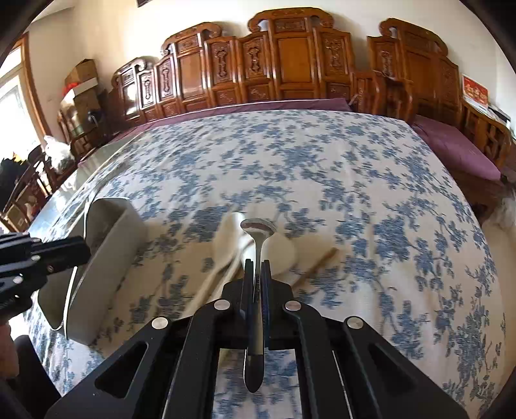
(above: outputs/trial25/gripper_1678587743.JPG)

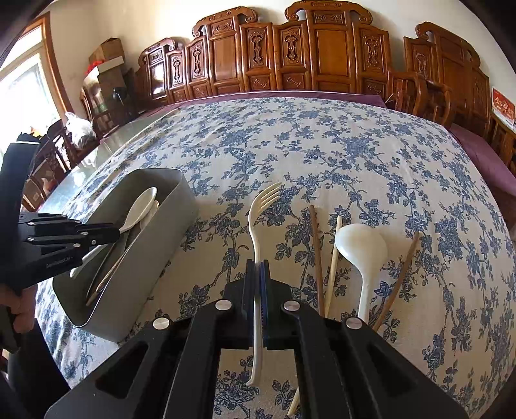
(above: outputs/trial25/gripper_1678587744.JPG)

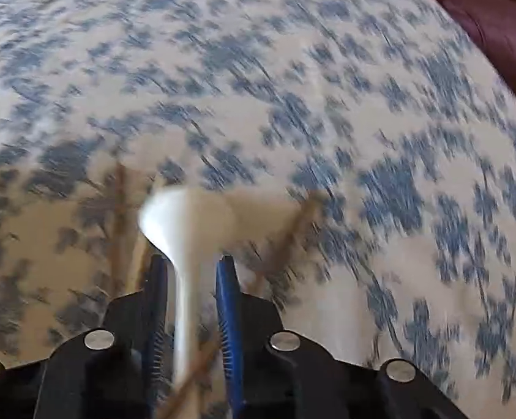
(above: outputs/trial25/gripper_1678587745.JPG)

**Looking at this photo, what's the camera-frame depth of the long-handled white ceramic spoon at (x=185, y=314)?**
6.9 inches

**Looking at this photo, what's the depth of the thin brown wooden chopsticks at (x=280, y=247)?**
8.5 inches

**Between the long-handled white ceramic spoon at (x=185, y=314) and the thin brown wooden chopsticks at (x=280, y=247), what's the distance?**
2.7 inches

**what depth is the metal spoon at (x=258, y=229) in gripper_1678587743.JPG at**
7.7 inches

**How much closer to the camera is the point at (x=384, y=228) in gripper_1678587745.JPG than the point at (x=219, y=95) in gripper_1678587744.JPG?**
39.1 inches

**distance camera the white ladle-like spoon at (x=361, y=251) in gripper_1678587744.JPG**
5.9 inches

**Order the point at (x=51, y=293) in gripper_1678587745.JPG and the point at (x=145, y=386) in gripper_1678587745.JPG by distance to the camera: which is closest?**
the point at (x=145, y=386) in gripper_1678587745.JPG

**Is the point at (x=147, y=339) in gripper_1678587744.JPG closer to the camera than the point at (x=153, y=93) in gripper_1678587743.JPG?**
yep

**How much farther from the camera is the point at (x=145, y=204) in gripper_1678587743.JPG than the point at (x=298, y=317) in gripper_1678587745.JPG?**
4.7 inches

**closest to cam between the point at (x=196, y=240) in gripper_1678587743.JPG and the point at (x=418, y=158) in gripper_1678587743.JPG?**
the point at (x=196, y=240) in gripper_1678587743.JPG

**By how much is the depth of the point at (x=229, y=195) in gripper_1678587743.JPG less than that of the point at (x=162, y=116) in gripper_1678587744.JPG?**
14.3 inches

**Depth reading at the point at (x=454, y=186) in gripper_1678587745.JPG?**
9.9 inches

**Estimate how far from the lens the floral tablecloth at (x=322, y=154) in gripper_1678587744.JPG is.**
11.1 inches

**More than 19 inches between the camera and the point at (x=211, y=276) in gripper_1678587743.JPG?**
nope

